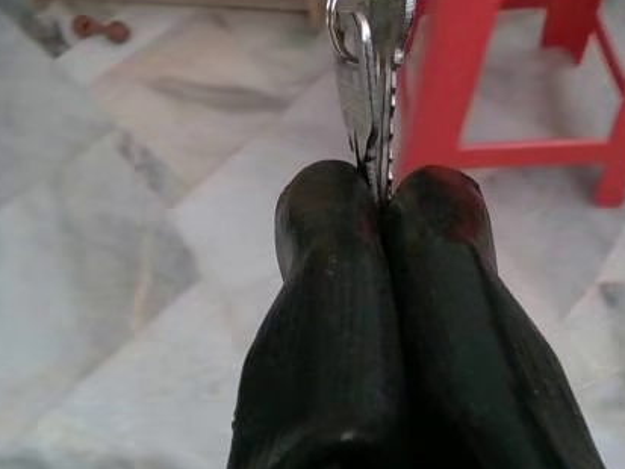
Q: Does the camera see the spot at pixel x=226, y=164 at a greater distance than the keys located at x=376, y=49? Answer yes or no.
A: yes
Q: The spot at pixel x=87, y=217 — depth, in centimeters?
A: 93
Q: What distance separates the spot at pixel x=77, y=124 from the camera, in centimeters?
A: 102
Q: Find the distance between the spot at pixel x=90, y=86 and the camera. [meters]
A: 1.06
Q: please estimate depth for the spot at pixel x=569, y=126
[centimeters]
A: 94
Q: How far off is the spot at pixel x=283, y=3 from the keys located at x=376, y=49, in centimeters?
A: 107
